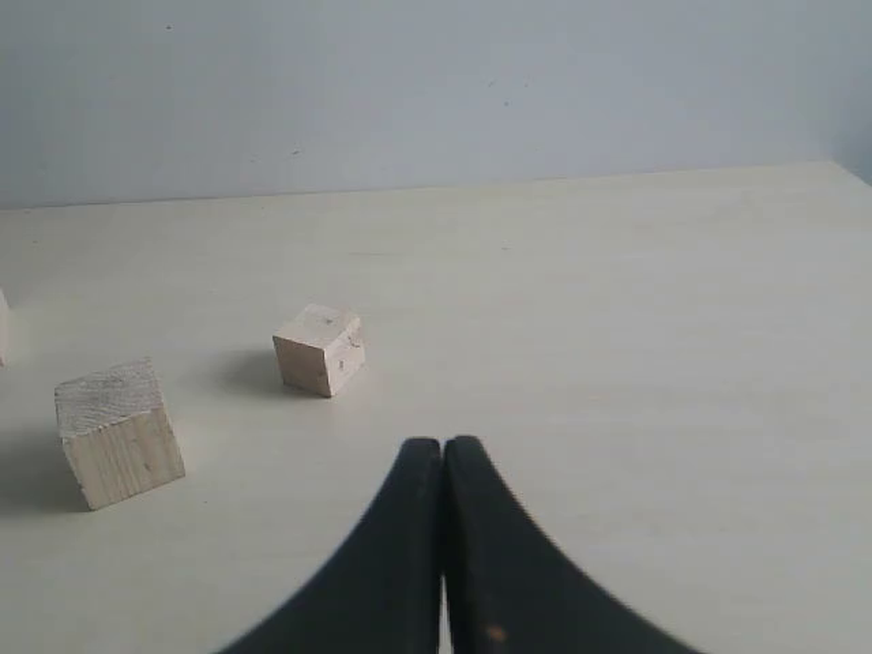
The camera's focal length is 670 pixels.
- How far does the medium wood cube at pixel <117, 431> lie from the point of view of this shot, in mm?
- 339 mm.
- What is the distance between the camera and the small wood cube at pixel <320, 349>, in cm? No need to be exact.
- 40 cm.
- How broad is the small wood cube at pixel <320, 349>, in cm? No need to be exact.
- 6 cm.
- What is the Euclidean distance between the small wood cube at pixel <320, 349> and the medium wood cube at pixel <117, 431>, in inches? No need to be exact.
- 5 in.
